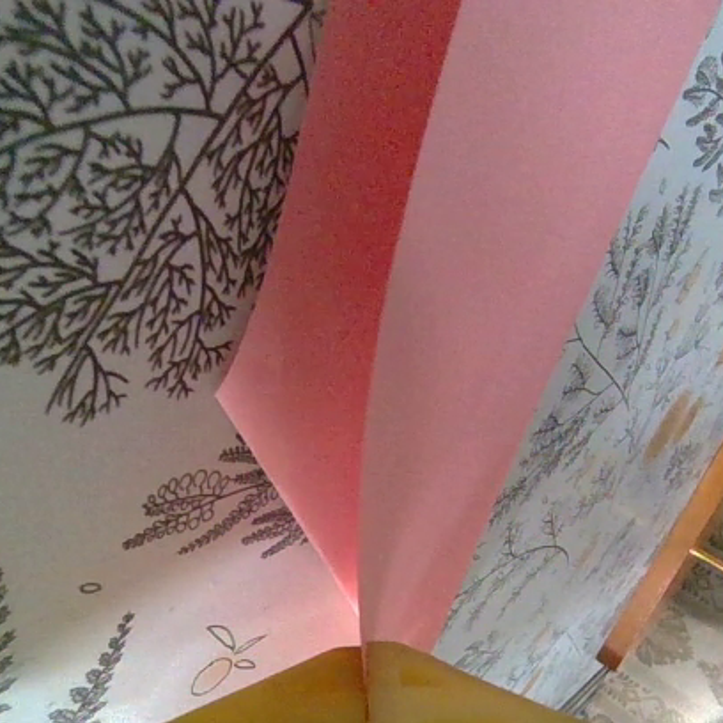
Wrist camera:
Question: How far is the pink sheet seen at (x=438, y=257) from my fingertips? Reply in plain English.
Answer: From the end effector fingertips to the pink sheet seen at (x=438, y=257) it is 59 mm.

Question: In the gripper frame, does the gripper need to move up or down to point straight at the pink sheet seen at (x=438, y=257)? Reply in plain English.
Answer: To aim directly at the pink sheet seen at (x=438, y=257), the end effector must shift, in its own frame, up.

